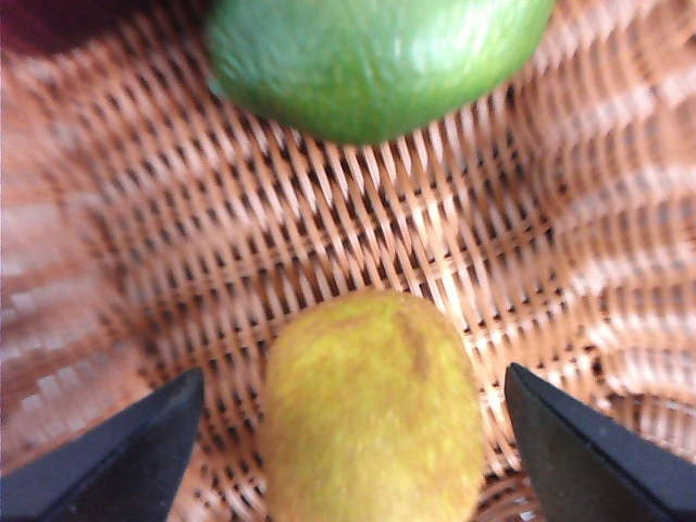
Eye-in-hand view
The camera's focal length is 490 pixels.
Question: Compute the displacement from the fingertips to the green fruit in the end-effector frame. I need it in m.
Answer: 0.003 right, 0.074 up and 0.005 forward

Question: Sideways distance, fingertips to the yellow-orange fruit? I need it in m.
Answer: 0.002 right

Question: Estimate the distance between the camera and the yellow-orange fruit. I need it in m. Digits only.
Answer: 0.107

